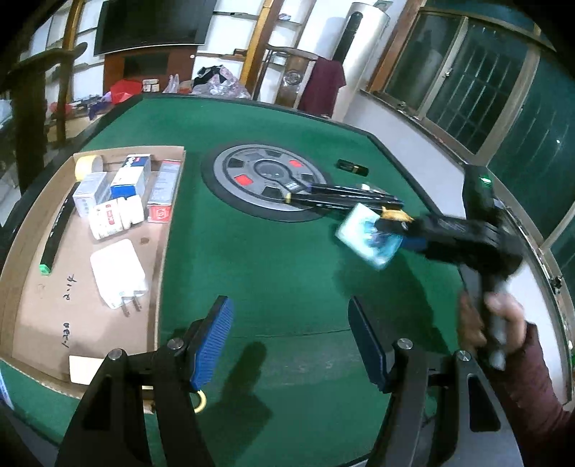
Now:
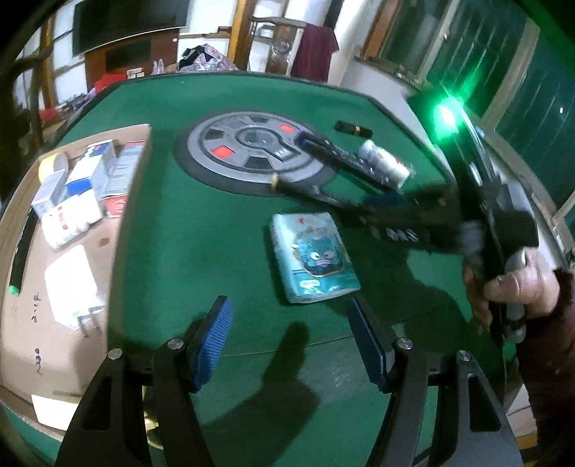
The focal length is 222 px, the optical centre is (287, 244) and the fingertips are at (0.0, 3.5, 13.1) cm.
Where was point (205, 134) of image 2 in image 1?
[228, 162]
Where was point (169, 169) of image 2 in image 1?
[198, 188]
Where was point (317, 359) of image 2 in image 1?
[310, 345]
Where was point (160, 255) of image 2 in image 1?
[192, 257]
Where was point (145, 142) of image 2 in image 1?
[180, 162]
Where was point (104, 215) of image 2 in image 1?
[145, 219]
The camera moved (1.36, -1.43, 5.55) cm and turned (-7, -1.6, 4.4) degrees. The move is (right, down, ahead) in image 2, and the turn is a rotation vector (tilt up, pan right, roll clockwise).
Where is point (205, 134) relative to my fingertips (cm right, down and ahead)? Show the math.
In image 1: (228, 162)
Lens distortion: too large to triangulate
Depth by eye: about 26.5 cm
Right of the camera: about -11.5 cm
Down from the camera: about -15.1 cm
Offset = (right, down, depth) - fingertips = (-11.5, -15.1, 26.5) - (0.0, 3.5, 13.1) = (-11.5, -18.6, 13.4) cm
Would the fingertips close on that exact spot? no
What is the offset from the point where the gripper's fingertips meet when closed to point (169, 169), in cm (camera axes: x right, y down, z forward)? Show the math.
In image 1: (198, 188)
Lens distortion: too large to triangulate
Depth by eye: about 21.4 cm
Right of the camera: about -13.4 cm
Down from the camera: about -8.4 cm
Offset = (right, down, depth) - fingertips = (-13.4, -8.4, 21.4) - (0.0, 3.5, 13.1) = (-13.4, -11.9, 8.3) cm
Would the fingertips close on that exact spot? no
